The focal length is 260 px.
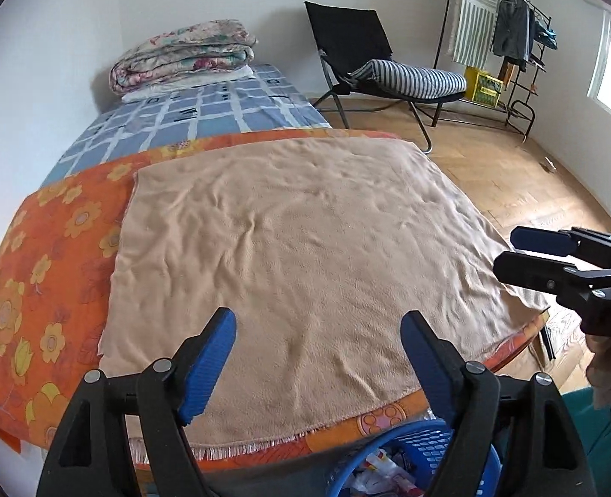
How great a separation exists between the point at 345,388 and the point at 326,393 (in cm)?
2.1

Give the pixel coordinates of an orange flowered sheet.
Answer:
(44, 273)

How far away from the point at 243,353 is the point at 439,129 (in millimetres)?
1909

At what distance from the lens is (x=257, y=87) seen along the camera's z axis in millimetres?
974

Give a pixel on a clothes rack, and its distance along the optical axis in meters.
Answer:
[515,92], 1.680 meters

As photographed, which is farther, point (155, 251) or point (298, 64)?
point (298, 64)

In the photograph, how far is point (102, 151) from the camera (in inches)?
24.22

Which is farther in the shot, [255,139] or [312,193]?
[255,139]

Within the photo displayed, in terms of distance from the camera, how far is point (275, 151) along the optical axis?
0.516 metres

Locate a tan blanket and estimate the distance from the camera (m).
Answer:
(314, 248), 0.358 m

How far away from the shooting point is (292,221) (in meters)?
0.388

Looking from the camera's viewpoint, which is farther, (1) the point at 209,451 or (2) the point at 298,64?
(2) the point at 298,64

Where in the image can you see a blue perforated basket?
[340,494]

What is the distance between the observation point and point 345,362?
26.2 cm

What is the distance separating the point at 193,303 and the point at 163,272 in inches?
2.66

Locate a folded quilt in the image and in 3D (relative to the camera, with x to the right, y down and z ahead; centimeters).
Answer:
[186, 57], at (-57.3, -89.1, 90.7)

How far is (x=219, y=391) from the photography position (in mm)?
231

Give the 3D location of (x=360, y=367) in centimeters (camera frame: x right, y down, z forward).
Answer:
(5.8, 12.8, 25.9)

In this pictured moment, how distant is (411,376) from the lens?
0.835 feet

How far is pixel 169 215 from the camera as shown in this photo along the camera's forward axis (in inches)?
14.86

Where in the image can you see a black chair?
(357, 59)

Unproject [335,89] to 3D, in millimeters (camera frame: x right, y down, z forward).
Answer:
(139, -764, 1102)

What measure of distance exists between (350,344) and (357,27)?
5.900 ft
